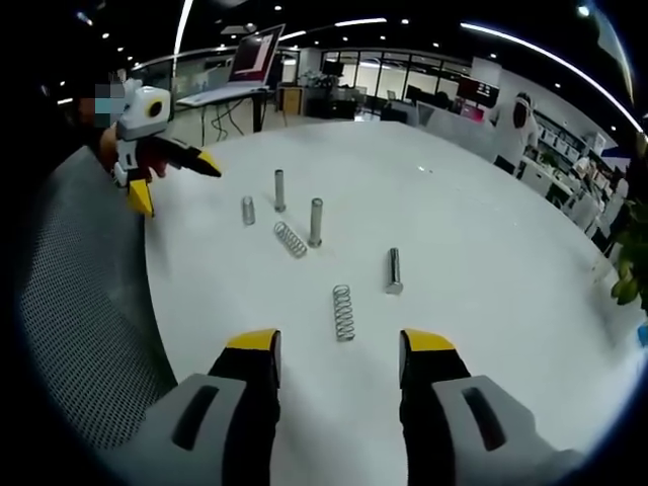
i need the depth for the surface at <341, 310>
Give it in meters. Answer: 0.190 meters.
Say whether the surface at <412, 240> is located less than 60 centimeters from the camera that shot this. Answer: Yes.
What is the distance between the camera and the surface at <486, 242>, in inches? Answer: 11.5 inches.
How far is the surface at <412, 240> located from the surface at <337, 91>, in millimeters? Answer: 4823 millimeters.
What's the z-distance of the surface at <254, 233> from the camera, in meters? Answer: 0.257 meters.
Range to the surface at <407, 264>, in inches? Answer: 9.5 inches.
